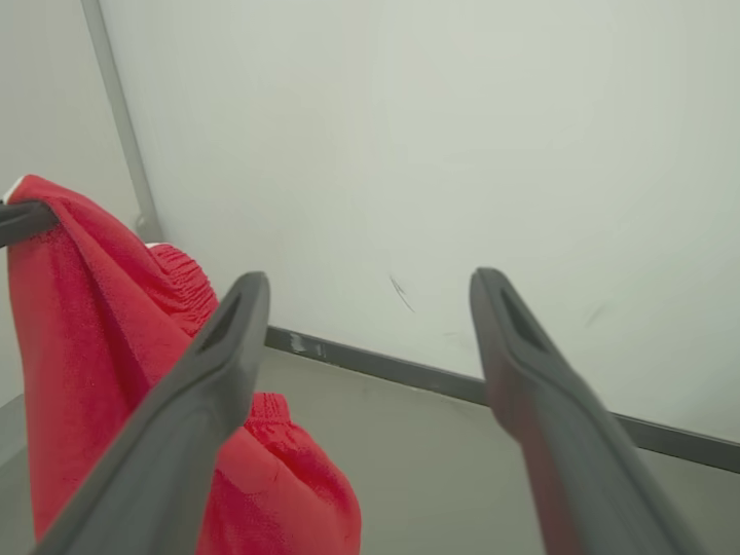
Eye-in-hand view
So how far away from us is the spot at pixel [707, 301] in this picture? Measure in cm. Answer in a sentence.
The spot at pixel [707, 301] sits about 60.8 centimetres away.
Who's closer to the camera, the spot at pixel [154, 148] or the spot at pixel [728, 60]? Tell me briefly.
Should be the spot at pixel [728, 60].
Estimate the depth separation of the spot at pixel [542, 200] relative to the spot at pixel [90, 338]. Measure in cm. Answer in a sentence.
The spot at pixel [542, 200] is 46.4 centimetres farther back.
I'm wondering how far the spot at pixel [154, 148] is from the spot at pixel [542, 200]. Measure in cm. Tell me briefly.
About 65.0 centimetres.
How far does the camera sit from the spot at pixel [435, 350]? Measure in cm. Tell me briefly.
82.3 centimetres or so.
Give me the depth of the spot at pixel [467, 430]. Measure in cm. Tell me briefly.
About 77.9 centimetres.
